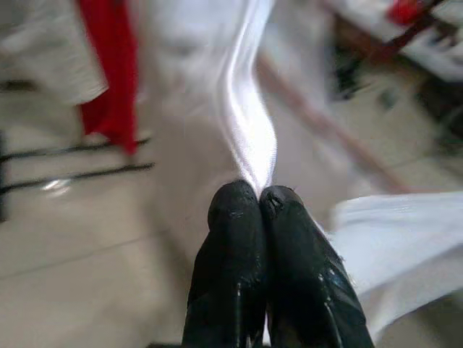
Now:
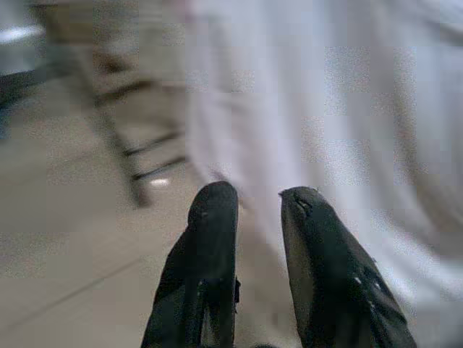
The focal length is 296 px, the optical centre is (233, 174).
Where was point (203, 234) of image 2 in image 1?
on the gripper
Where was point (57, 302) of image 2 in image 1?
out of view
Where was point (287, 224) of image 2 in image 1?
on the gripper
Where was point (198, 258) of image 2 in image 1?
on the gripper
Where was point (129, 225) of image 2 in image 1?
out of view
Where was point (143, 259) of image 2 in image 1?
out of view
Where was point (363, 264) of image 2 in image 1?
on the gripper
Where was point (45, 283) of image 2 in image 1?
out of view
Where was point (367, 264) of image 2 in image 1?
on the gripper
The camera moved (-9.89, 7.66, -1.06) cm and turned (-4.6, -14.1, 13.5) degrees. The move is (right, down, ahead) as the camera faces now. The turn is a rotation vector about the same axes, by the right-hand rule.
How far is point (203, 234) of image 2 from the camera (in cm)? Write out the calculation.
Same point in image 1: it moves with the camera, so can't triangulate
Depth by eye ≈ 7.1 cm
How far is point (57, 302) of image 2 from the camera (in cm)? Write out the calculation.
Same point in image 1: out of view, so can't triangulate
Depth by eye ≈ 83.0 cm
